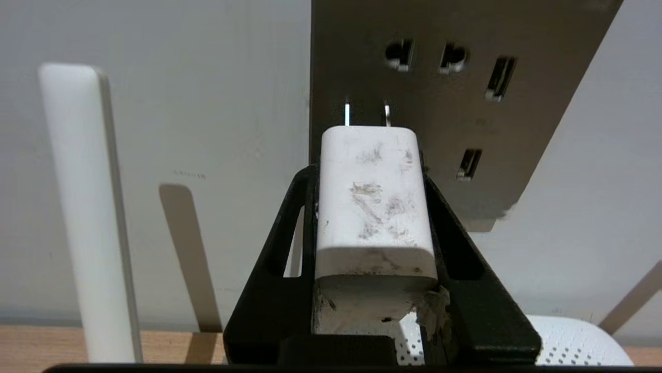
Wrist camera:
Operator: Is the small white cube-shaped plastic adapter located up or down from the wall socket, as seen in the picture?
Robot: down
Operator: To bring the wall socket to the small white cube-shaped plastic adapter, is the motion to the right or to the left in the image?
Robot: left
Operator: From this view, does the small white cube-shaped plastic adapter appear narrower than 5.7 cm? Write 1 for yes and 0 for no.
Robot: 1
